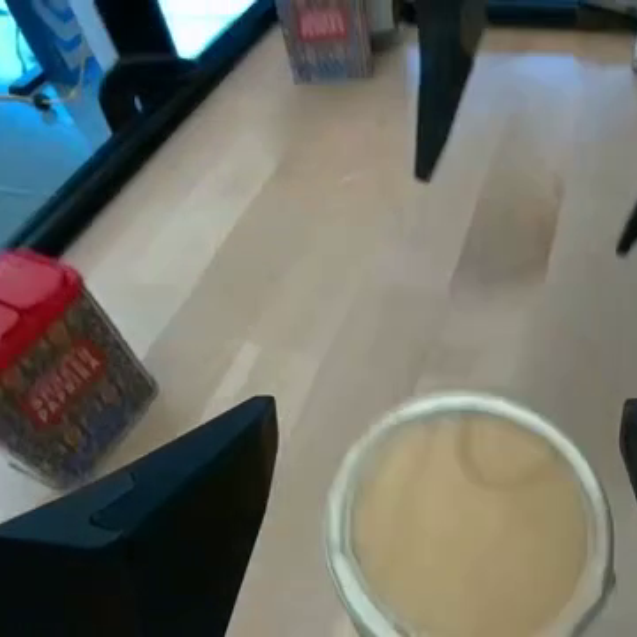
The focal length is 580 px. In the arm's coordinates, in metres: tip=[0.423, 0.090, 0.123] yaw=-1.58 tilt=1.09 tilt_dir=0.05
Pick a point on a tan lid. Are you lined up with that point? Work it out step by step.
Tan lid: at (468, 514)
Going straight down, the gripper lands at: (436, 469)
Error right in the image ~ 0.006 m
Error up in the image ~ -0.010 m
Image right, in the arm's axes = (cos(yaw), sin(yaw)) = (cos(-1.58), sin(-1.58)) = (-0.009, -1.000)
Image up, in the arm's axes = (-sin(yaw), cos(yaw)) = (1.000, -0.009)
Move = error right * image right + error up * image up = 0.006 * (-0.009, -1.000) + (-0.010) * (1.000, -0.009) = (-0.010, -0.006) m
Goal = tip + move = (0.423, 0.090) + (-0.010, -0.006) = (0.413, 0.084) m
Length of the move = sqrt((-0.010)**2 + (-0.006)**2) = 0.012 m
Lined up (within 0.02 m)? 0.012 < 0.02, so yes
